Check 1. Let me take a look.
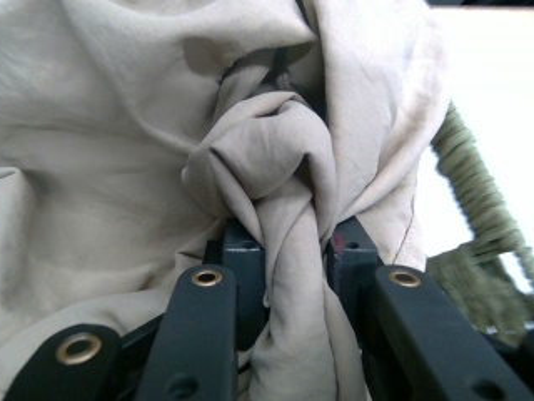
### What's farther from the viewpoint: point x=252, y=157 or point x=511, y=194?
point x=511, y=194

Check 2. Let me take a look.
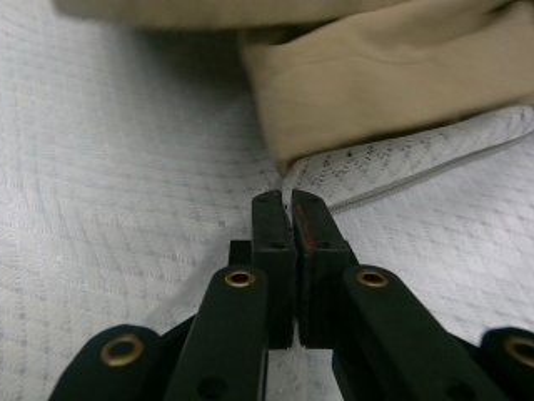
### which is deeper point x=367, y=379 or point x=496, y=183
point x=496, y=183

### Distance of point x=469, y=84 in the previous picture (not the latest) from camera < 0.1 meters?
no

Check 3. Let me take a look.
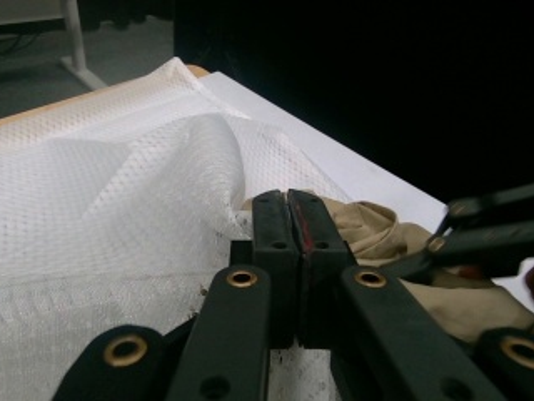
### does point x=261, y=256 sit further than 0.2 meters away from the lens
no

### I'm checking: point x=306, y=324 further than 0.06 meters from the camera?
yes

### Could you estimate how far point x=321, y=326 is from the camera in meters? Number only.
0.081

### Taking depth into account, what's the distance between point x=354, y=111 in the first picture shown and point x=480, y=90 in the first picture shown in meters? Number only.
0.268

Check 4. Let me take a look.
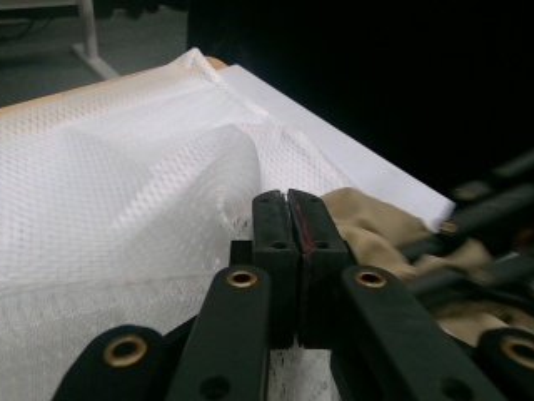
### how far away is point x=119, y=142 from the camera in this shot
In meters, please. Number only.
0.329

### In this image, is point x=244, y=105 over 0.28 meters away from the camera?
yes

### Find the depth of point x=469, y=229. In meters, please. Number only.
0.188

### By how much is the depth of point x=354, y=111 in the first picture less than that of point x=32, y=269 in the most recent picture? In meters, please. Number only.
0.143

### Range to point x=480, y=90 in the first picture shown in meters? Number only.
0.300

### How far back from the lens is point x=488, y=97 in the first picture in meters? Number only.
0.299

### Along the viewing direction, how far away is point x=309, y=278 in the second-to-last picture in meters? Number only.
0.081

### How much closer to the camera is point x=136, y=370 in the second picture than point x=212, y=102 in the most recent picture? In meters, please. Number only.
0.352

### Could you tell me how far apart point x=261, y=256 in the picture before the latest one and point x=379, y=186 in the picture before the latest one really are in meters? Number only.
0.337

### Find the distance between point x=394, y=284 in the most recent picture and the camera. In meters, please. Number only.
0.071

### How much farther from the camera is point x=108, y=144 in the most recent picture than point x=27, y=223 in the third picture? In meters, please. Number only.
0.067

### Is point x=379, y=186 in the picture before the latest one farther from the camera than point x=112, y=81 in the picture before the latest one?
no

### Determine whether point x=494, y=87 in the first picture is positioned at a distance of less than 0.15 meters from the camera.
no

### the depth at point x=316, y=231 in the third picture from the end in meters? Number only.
0.084

